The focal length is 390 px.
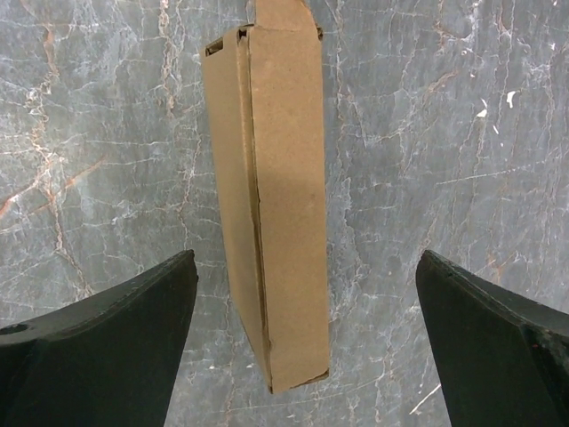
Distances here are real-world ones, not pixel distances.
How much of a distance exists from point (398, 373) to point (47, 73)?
288 millimetres

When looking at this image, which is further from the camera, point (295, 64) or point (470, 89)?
point (470, 89)

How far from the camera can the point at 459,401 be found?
0.10 m

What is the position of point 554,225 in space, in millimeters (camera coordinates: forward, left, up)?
(299, -222, -10)

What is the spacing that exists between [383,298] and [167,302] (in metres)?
0.18

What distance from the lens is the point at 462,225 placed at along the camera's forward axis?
0.27 meters

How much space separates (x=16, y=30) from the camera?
159 mm

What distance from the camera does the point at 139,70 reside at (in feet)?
0.58

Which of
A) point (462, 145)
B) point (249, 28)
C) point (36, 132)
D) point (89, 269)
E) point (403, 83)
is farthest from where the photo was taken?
point (462, 145)

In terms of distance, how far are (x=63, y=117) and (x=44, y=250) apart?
0.06 metres

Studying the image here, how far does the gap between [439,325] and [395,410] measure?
22.3 centimetres

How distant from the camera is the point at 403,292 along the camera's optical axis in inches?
10.48

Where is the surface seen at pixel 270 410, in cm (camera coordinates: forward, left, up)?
(25.8, 0.9, -13.3)

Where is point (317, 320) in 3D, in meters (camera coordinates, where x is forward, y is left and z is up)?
(0.145, -0.013, -0.041)

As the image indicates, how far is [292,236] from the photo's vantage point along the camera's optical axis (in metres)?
0.13

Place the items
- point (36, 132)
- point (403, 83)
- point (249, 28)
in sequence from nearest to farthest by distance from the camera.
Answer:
point (249, 28), point (36, 132), point (403, 83)

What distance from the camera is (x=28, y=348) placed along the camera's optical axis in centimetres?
6.3

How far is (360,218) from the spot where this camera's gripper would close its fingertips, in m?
0.10

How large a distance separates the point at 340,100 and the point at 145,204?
0.381ft

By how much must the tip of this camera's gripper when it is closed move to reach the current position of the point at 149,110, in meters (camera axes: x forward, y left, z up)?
(0.033, 0.071, 0.065)

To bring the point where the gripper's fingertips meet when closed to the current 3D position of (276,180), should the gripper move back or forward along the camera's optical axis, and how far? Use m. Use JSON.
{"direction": "back", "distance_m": 0.029}

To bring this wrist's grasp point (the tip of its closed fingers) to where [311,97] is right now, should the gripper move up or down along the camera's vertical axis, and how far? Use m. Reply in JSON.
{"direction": "up", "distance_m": 0.053}

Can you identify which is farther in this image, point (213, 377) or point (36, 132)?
point (213, 377)

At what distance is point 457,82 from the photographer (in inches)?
9.09

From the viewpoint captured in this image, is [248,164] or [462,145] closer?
[248,164]

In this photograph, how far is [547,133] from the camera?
0.879 feet

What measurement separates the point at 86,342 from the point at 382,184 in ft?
0.63
